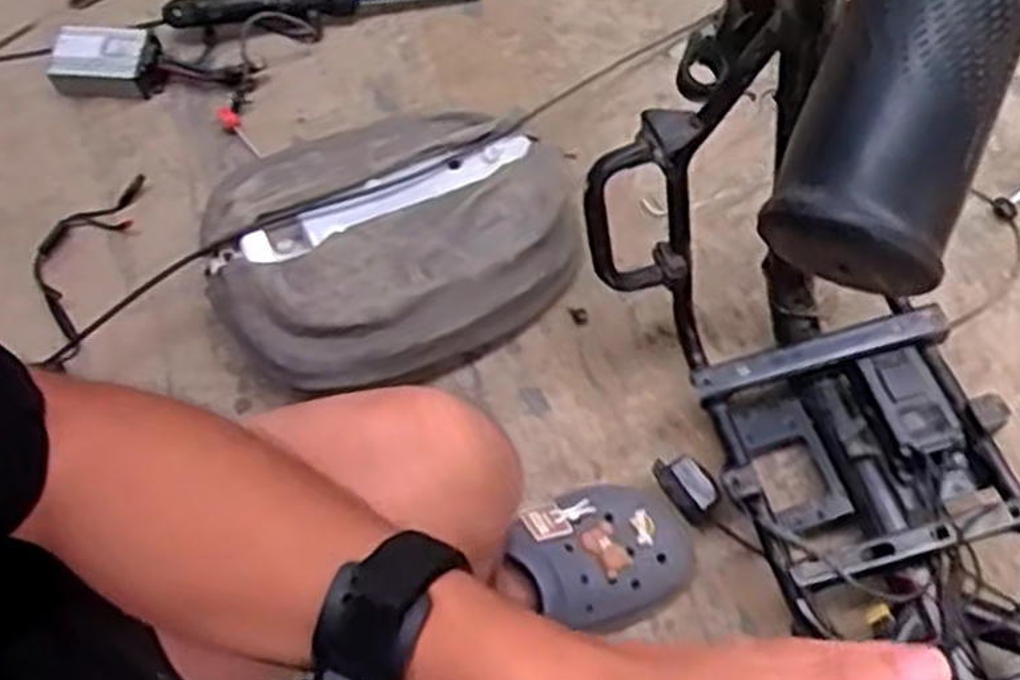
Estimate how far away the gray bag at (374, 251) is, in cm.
89.5
